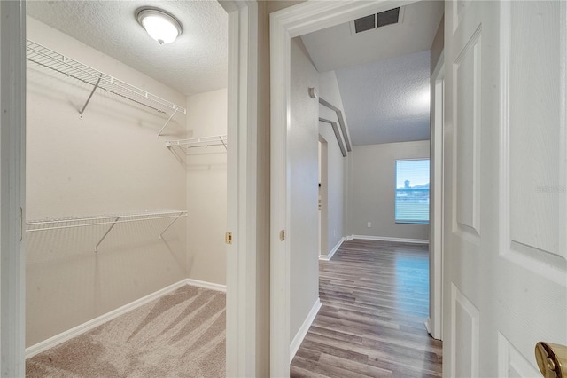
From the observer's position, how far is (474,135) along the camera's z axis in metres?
0.64

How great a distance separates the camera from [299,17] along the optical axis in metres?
1.19

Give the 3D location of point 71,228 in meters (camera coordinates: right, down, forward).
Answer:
(-1.72, 0.32, 1.82)

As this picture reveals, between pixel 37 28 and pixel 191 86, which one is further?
pixel 191 86

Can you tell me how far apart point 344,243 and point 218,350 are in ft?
13.2

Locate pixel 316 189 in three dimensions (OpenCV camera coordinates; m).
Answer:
(0.33, 0.00, 2.23)

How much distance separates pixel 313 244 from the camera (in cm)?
214

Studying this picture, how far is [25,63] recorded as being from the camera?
0.43m

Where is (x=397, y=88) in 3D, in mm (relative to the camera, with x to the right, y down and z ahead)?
(1627, -1437, 3211)

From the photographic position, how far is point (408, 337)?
1849mm

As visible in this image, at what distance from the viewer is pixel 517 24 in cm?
48

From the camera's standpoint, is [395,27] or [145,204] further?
[145,204]

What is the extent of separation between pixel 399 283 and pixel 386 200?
9.88 feet

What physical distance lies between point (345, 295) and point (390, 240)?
3.48 m

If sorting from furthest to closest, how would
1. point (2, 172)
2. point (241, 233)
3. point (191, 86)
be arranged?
point (191, 86), point (241, 233), point (2, 172)

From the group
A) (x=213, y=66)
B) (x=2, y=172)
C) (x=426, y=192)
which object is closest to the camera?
(x=2, y=172)

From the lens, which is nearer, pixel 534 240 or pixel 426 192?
pixel 534 240

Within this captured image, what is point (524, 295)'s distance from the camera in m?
0.44

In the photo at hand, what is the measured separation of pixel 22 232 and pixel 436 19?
2360 mm

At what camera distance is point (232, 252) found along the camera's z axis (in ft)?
3.59

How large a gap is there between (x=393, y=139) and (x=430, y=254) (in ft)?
13.0

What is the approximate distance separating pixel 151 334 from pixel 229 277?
1.34 meters

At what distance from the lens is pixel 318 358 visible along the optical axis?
5.27 feet
